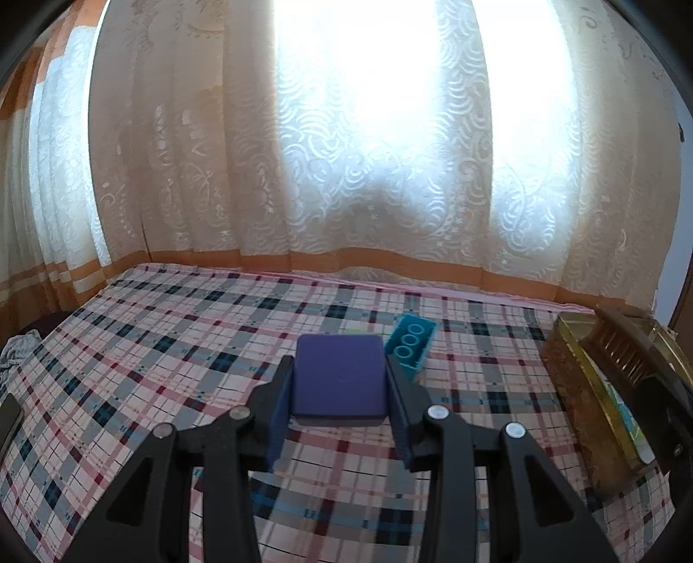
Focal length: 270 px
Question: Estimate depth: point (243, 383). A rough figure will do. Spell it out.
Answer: twenty-one centimetres

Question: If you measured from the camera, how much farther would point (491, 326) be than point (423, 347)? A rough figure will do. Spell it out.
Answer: eight centimetres

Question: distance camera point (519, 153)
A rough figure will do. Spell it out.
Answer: twenty-three centimetres

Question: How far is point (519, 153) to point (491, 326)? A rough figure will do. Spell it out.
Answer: twenty-two centimetres

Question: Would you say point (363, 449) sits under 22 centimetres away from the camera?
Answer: yes

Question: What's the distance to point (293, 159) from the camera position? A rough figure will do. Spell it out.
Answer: twenty-nine centimetres

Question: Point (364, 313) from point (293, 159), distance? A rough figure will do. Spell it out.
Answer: twenty-one centimetres

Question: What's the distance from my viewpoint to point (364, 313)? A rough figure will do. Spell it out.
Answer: thirty centimetres

